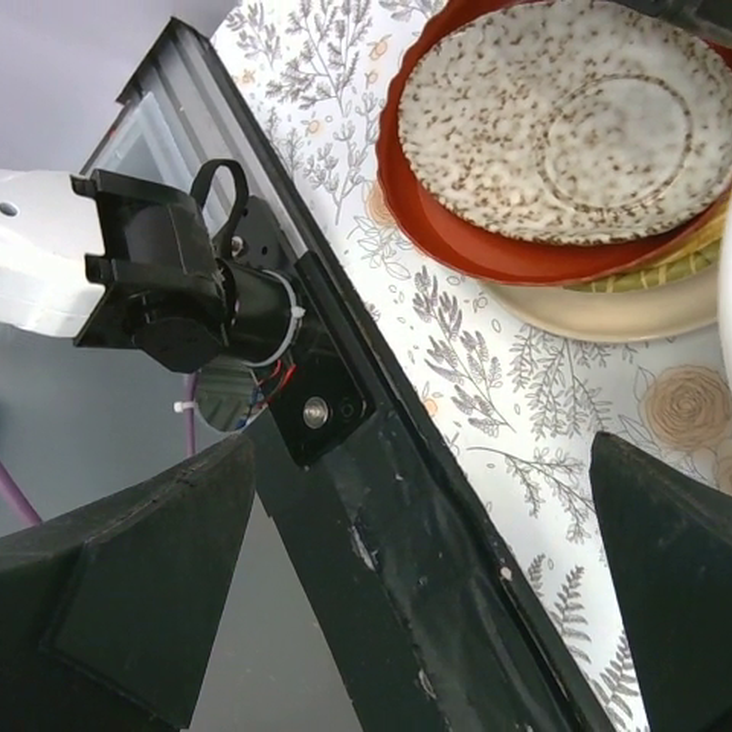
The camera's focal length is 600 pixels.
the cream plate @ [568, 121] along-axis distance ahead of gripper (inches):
7
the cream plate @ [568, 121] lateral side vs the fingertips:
right
